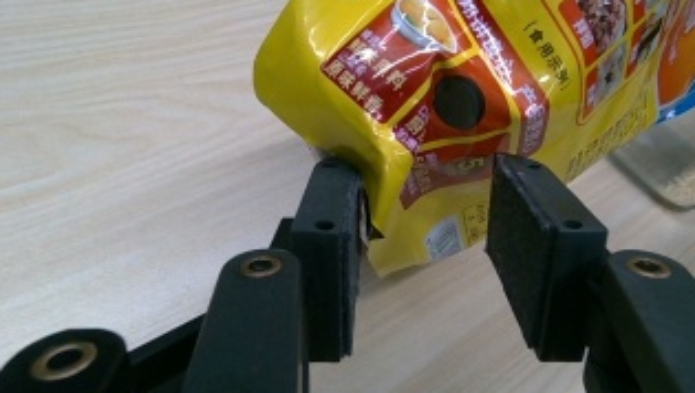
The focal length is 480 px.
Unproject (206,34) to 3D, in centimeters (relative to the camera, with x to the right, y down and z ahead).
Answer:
(-6.9, -8.0, 24.4)

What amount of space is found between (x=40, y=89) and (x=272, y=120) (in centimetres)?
9.0

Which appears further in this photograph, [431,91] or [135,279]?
[135,279]

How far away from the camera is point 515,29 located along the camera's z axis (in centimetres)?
10.3

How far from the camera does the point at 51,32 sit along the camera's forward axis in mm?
223

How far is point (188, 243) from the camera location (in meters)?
0.169

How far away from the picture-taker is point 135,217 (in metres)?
0.172

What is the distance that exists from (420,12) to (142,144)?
0.436ft

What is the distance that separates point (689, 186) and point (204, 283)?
0.224 meters

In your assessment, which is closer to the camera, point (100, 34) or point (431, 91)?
point (431, 91)

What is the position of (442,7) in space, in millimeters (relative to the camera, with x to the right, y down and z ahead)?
(20, -40, 100)

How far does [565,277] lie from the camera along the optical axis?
7.5cm

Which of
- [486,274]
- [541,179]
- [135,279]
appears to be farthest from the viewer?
[486,274]

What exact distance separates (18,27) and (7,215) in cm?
10.3

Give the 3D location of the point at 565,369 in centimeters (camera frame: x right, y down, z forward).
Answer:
(7.7, 6.1, 16.2)

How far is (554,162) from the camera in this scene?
11.9cm

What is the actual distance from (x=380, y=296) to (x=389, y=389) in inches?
1.26

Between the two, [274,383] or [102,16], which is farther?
[102,16]

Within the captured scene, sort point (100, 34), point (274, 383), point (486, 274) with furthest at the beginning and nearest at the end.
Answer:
point (100, 34) → point (486, 274) → point (274, 383)

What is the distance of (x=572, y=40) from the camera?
0.103 m

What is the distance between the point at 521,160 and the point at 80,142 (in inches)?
6.43

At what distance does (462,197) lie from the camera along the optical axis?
11.2 cm

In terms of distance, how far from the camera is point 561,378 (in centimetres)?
16.0
